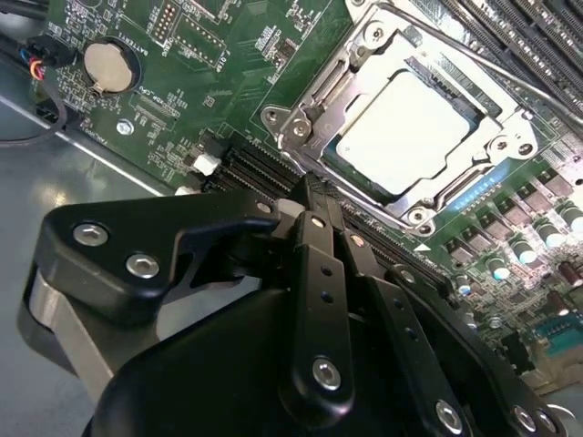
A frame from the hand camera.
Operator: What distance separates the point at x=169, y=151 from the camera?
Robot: 17.3cm
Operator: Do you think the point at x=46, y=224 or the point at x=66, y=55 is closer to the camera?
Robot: the point at x=46, y=224
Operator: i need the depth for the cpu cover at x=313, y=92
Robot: 14.5cm
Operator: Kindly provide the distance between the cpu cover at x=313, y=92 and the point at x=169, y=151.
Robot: 7.5cm
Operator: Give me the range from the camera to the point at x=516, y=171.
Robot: 15.9cm
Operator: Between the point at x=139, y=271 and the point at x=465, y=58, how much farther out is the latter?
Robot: 6.5cm
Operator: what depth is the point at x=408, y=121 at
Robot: 14.3cm
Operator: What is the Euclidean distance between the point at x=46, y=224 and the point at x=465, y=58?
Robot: 14.4cm
